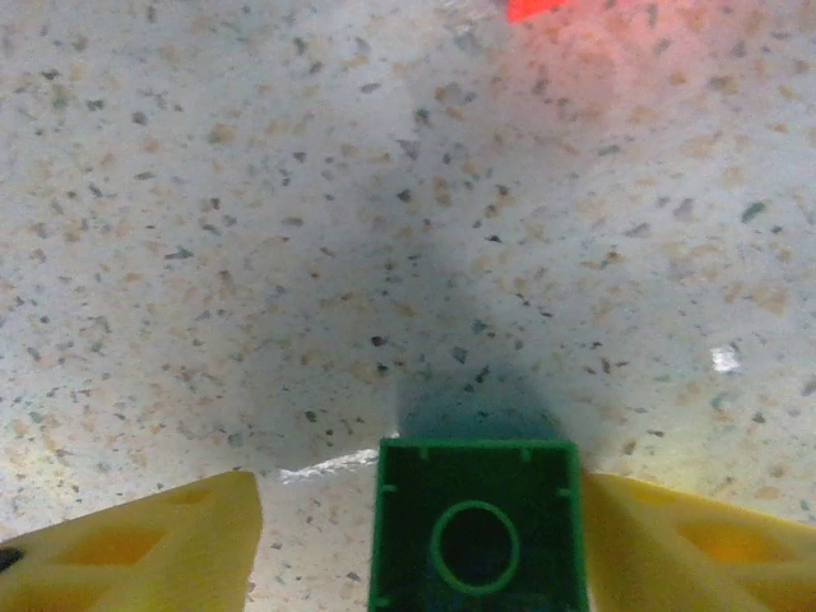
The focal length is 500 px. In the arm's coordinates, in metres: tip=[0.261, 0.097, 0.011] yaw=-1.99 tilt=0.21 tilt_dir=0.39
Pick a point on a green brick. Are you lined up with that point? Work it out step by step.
Green brick: at (478, 523)
Going straight down, the gripper lands at: (417, 496)
Error right in the image: about 0.012 m
Error up in the image: about 0.002 m
Image right, in the arm's axes = (cos(yaw), sin(yaw)) = (cos(-1.99), sin(-1.99)) = (-0.407, -0.913)
Image up, in the arm's axes = (-sin(yaw), cos(yaw)) = (0.913, -0.407)
Move = error right * image right + error up * image up = 0.012 * (-0.407, -0.913) + 0.002 * (0.913, -0.407) = (-0.003, -0.012) m
New position = tip + move = (0.261, 0.097) + (-0.003, -0.012) = (0.258, 0.085) m
Distance to move = sqrt((-0.003)^2 + (-0.012)^2) = 0.012 m
Lined up (within 0.02 m)? 0.012 < 0.02, so yes
